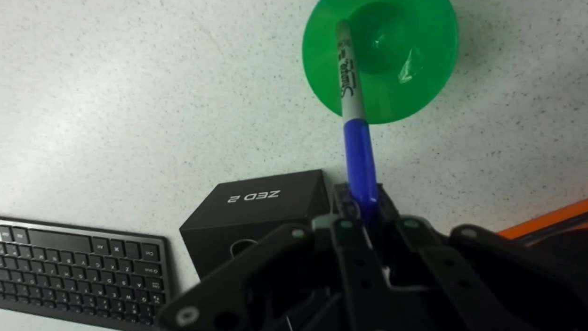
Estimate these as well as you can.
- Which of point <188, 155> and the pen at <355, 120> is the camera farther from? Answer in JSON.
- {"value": "point <188, 155>"}
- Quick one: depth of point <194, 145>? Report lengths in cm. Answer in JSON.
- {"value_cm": 31.8}
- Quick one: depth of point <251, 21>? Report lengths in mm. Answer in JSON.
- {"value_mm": 261}
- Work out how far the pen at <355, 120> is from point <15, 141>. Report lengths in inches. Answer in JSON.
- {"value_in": 14.6}
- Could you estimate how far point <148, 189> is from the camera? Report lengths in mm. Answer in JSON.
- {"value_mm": 350}
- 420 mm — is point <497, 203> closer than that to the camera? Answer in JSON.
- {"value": true}
